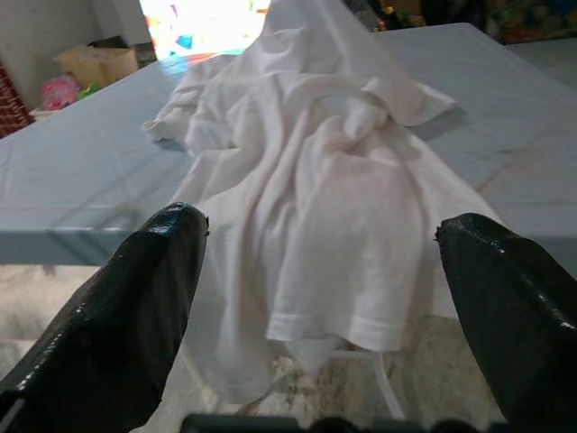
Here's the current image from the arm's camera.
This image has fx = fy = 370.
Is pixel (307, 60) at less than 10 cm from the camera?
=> no
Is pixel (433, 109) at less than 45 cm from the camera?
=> yes
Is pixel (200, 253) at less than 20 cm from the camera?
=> yes
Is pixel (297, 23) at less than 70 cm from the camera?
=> yes
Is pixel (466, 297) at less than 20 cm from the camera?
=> yes
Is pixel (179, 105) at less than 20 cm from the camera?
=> no
